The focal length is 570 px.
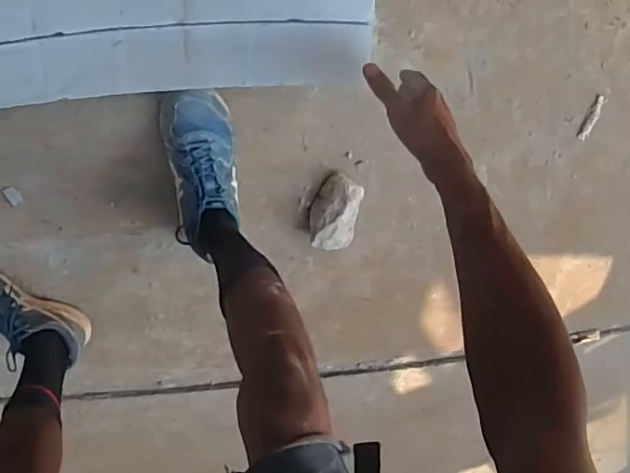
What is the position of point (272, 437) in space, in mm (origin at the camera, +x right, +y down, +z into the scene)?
(-33, 178, 491)

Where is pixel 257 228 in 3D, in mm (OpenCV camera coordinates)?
(-99, -13, 988)

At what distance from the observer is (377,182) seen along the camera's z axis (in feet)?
3.347

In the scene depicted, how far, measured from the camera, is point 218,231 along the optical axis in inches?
31.04

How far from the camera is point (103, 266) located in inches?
36.63

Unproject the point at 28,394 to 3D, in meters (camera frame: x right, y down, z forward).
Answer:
(-0.406, 0.230, 0.727)

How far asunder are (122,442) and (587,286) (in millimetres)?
1202

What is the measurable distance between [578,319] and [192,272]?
101.9cm

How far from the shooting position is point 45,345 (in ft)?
2.698

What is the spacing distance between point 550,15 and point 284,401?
0.836 m

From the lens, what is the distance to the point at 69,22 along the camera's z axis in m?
0.525

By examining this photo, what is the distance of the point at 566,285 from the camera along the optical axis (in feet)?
4.270

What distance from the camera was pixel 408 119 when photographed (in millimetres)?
526

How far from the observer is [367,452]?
0.466 meters

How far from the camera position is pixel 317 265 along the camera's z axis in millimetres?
1070
